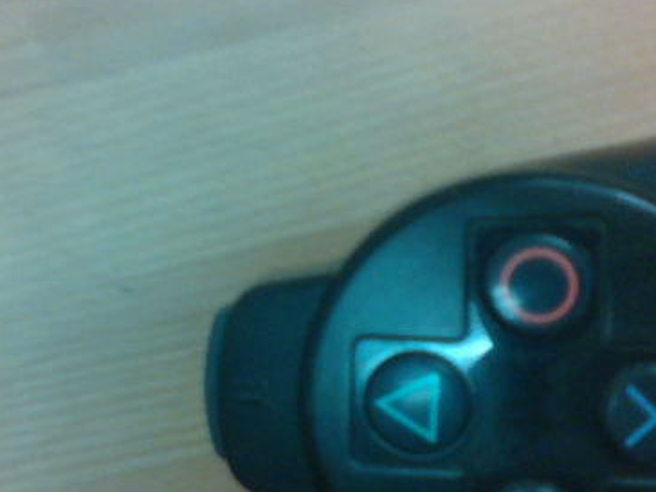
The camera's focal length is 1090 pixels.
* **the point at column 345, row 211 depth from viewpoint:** 8.7 inches
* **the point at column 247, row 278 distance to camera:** 8.6 inches
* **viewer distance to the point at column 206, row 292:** 8.7 inches
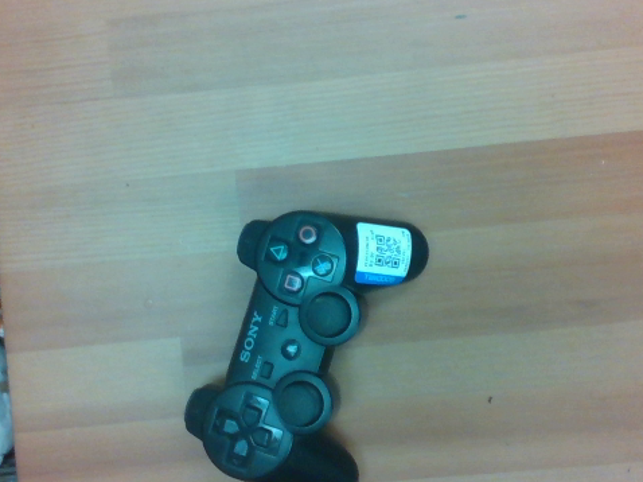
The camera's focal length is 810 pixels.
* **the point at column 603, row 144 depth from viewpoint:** 16.7 inches
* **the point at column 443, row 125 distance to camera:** 16.7 inches
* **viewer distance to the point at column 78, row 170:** 16.7 inches
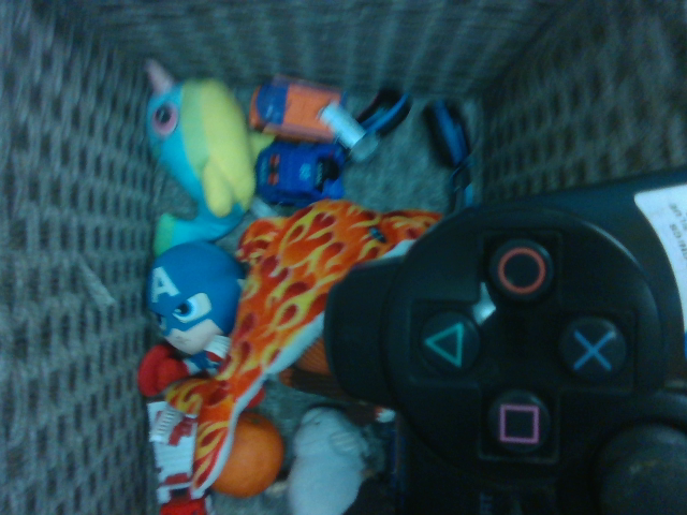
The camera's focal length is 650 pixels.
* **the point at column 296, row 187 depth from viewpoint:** 19.1 inches
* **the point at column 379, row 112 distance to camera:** 19.9 inches
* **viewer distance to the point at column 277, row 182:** 19.2 inches
